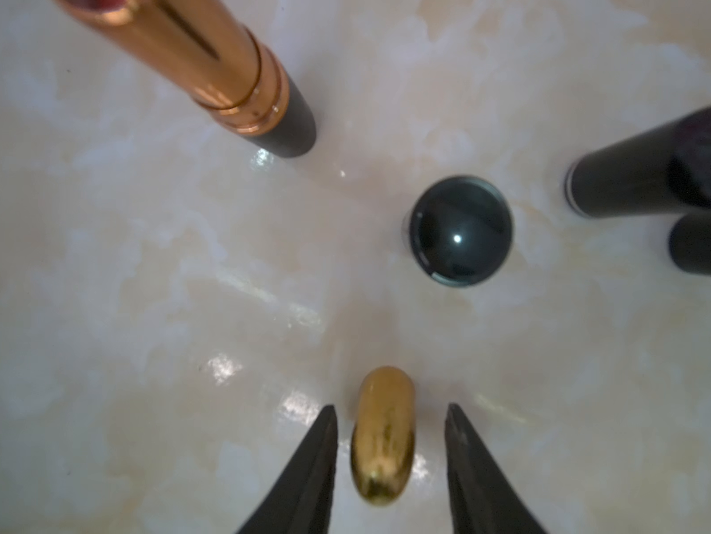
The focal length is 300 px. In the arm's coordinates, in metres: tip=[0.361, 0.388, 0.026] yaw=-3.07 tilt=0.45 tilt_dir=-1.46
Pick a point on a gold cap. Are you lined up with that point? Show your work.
Gold cap: at (382, 444)
Going straight down, the gripper lands at: (392, 426)
Offset right in the image ≈ -0.002 m
Offset up in the image ≈ 0.007 m (measured in the arm's xy plane; from this camera angle, the point appears below the landing spot)
Image right, in the arm's axes = (cos(yaw), sin(yaw)) = (cos(-3.07), sin(-3.07)) = (-0.997, -0.072)
Image up, in the arm's axes = (-sin(yaw), cos(yaw)) = (0.072, -0.997)
Move = offset right × image right + offset up × image up = -0.002 × (-0.997, -0.072) + 0.007 × (0.072, -0.997) = (0.002, -0.007) m
New position = tip + move = (0.361, 0.388) + (0.002, -0.007) = (0.363, 0.381) m
Length of the move = √(0.002² + (-0.007)²) = 0.007 m
Lined up (within 0.02 m)? 0.007 < 0.02, so yes
